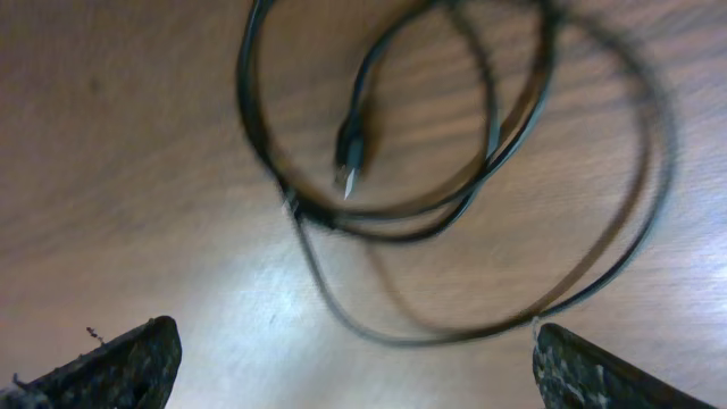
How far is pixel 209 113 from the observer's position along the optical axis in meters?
0.191

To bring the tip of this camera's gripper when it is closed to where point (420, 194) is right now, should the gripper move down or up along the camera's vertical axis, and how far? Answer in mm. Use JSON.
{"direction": "up", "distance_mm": 39}

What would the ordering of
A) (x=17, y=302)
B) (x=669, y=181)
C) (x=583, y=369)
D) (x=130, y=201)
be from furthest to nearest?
1. (x=17, y=302)
2. (x=130, y=201)
3. (x=669, y=181)
4. (x=583, y=369)

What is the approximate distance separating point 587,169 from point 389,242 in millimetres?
90

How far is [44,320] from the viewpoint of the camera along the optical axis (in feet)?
1.165

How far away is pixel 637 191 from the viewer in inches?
5.30

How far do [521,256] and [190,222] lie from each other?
0.621ft

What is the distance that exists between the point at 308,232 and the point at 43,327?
1.143 feet

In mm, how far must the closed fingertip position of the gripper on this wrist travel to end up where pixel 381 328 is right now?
116

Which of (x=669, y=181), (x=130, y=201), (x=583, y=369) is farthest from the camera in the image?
(x=130, y=201)

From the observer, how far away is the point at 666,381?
6.21 inches

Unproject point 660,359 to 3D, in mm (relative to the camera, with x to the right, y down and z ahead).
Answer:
(128, 66, 155)

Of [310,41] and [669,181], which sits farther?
[310,41]

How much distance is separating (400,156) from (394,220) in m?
0.032

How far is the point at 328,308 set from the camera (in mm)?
213

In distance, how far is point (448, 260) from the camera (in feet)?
0.570

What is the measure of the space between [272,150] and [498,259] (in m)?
0.120

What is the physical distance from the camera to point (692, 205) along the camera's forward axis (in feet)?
0.427

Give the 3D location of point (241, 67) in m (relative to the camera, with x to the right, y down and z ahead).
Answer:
(-0.056, -0.064, 0.173)

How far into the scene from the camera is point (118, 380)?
2.80 inches

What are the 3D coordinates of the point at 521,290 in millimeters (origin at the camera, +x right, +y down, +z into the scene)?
(73, 39, 166)

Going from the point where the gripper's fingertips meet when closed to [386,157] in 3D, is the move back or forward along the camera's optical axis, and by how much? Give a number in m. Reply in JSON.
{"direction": "forward", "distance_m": 0.070}

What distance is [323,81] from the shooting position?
16.3 cm

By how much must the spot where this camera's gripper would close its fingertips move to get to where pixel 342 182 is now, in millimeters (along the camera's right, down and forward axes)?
(-8, -45, 75)

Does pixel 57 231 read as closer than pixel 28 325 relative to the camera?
Yes

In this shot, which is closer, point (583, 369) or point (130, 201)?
point (583, 369)

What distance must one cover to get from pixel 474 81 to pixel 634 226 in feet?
0.271
